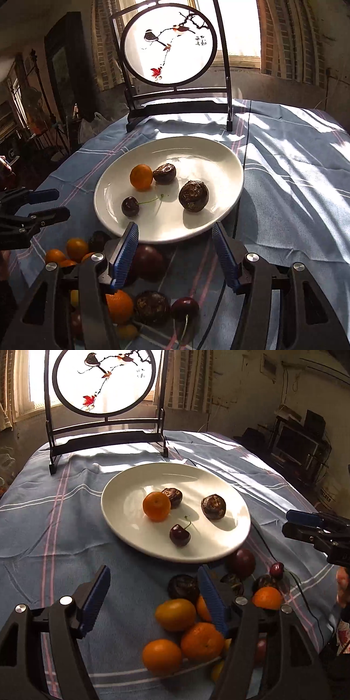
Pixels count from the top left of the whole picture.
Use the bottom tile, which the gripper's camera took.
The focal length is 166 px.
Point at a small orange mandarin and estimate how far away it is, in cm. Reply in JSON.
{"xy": [157, 506], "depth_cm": 24.7}
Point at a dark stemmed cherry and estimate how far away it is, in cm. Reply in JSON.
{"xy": [180, 535], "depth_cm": 22.1}
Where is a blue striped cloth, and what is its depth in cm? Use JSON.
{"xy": [29, 538], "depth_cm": 22.0}
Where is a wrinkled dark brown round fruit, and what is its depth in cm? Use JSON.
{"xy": [213, 507], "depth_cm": 27.2}
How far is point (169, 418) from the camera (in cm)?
101.7
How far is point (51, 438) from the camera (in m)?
0.363
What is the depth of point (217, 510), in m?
0.271
